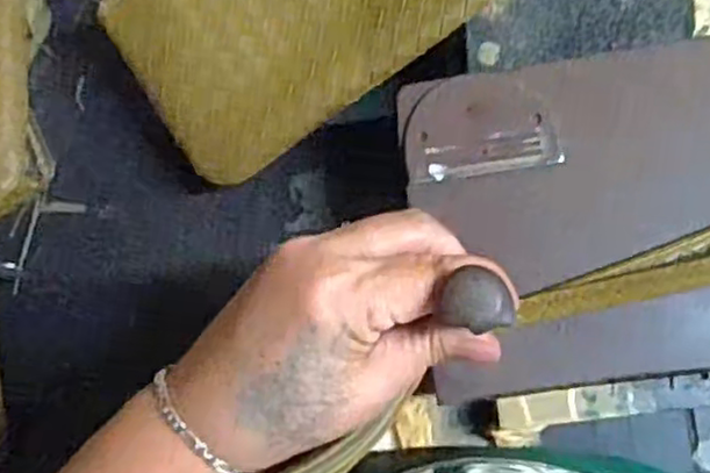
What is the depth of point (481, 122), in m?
0.325
